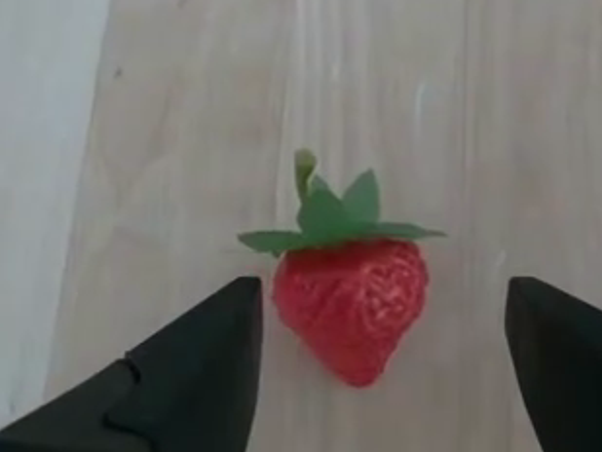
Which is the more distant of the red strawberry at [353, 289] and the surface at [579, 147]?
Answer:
The surface at [579, 147]
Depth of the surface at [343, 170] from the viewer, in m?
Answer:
0.155 m
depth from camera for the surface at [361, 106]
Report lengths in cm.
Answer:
15.8 cm
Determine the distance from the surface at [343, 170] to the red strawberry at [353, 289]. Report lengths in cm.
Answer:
4.3 cm
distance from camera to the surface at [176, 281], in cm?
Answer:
14.9 cm
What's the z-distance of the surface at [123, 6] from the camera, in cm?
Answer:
16.3 cm
